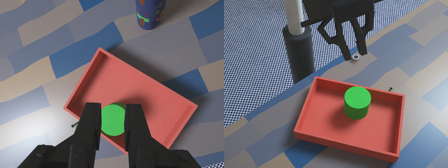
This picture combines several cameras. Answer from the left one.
**How far does the arm still need to advance before the fingertips are even with the tray at (130, 89)? Tell me briefly.**
8.3 inches or so.

**What lateral offset separates the can at (149, 13) from the gripper's fingertips? Tell me briefly.**
For the can at (149, 13): 2.3 inches to the right.

**How far apart are the fingertips and the cylinder at (113, 118)? Tell me briefly.**
Around 8.2 inches, I'd say.

**how far in front of the tool tip is the can at (149, 13), along the approach
Tell me briefly.**
Estimated 8.5 inches.

**left or right for the tray at (130, 89)
Answer in a sentence.**
The answer is right.

